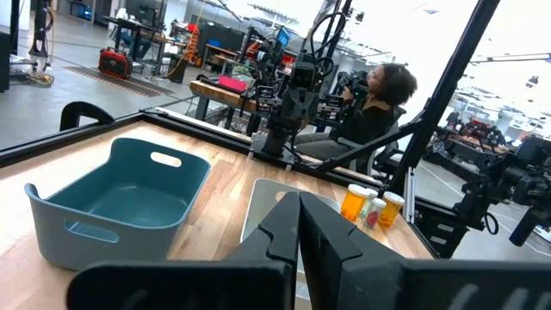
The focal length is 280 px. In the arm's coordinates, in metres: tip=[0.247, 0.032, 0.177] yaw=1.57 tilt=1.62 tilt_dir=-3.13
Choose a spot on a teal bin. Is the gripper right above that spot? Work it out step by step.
Teal bin: at (120, 212)
Where the gripper would land: below the image
Offset right in the image ≈ -0.174 m
Offset up in the image ≈ 0.243 m
Image right, in the arm's axes = (cos(yaw), sin(yaw)) = (cos(1.57), sin(1.57)) = (0.001, 1.000)
Image up, in the arm's axes = (-sin(yaw), cos(yaw)) = (-1.000, 0.001)
Move = offset right · image right + offset up · image up = -0.174 · (0.001, 1.000) + 0.243 · (-1.000, 0.001) = (-0.243, -0.174) m
Target = tip + move = (0.247, 0.032) + (-0.243, -0.174) = (0.004, -0.142) m
Distance to move = √((-0.243)² + (-0.174)²) = 0.299 m
Lined up (within 0.02 m)? 0.299 ≥ 0.02, so no
